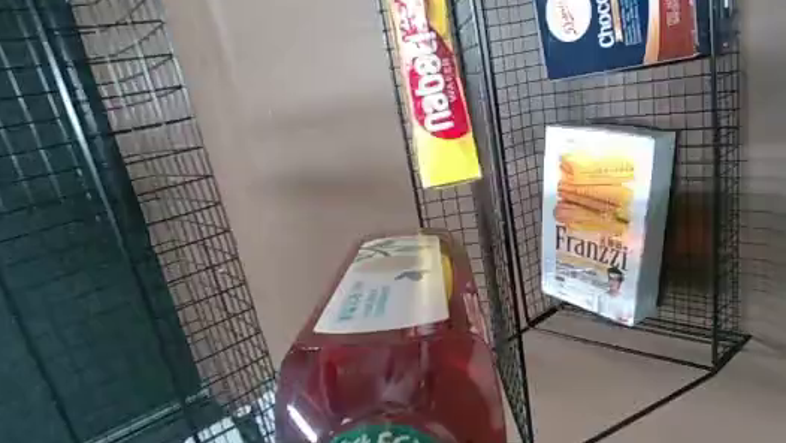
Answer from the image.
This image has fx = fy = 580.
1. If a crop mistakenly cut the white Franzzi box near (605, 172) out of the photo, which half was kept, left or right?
Left
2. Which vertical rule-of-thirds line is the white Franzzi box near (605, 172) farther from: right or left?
Left
